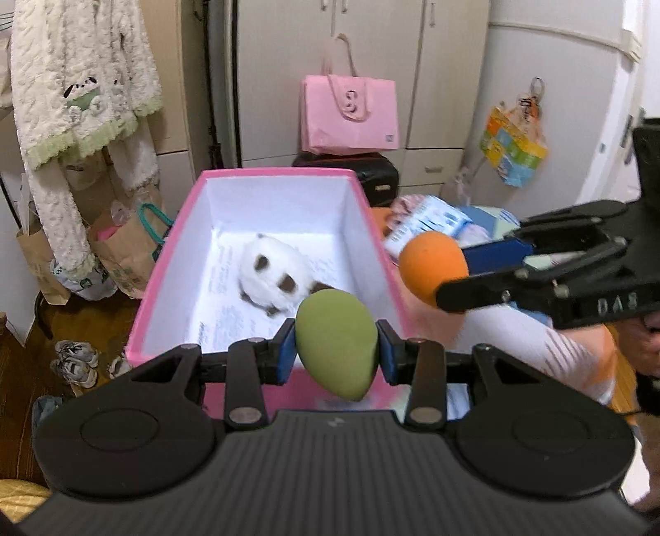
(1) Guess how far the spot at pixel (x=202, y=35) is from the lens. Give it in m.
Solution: Its depth is about 0.907 meters.
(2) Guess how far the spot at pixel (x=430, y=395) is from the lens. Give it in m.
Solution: Its depth is about 0.069 meters.
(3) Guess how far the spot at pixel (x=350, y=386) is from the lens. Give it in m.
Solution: Its depth is about 0.126 meters.
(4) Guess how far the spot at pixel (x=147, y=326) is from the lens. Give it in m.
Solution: Its depth is about 0.202 meters.
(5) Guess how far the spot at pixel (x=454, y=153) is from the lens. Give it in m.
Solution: Its depth is about 1.317 meters.
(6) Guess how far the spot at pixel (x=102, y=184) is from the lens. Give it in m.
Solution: Its depth is about 0.961 meters.
